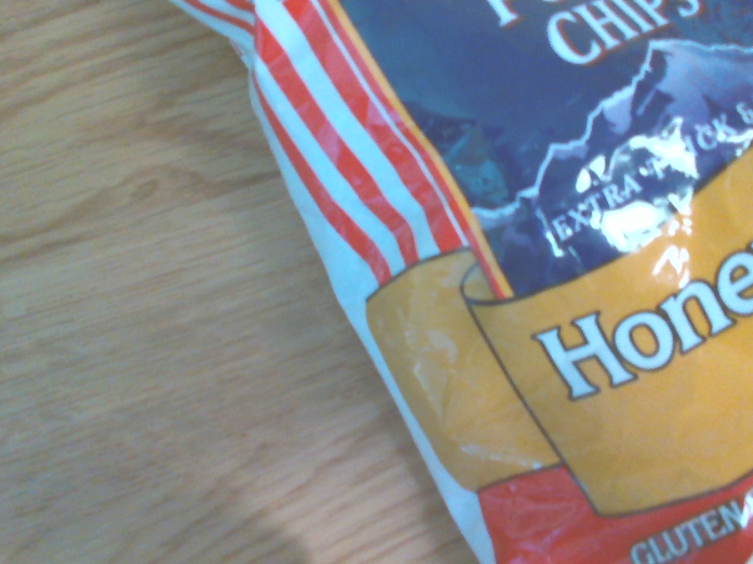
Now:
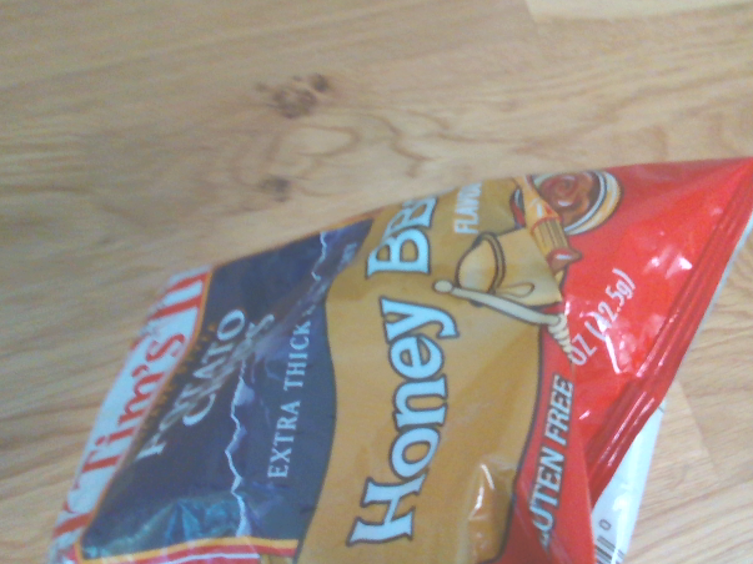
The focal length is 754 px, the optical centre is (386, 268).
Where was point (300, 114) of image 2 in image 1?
out of view
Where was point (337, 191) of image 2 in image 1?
out of view
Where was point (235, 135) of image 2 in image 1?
out of view
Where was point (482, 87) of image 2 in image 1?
out of view
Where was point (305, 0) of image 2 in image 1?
out of view
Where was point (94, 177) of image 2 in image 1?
out of view
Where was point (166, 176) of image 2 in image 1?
out of view
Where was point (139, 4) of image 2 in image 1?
out of view
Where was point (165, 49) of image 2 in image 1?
out of view
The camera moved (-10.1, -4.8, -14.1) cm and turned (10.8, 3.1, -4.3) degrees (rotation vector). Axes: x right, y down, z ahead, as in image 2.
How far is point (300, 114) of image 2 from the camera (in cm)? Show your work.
Same point in image 1: out of view, so can't triangulate
Estimated depth ≈ 30.2 cm
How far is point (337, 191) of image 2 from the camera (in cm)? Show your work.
Same point in image 1: out of view, so can't triangulate
Estimated depth ≈ 29.8 cm
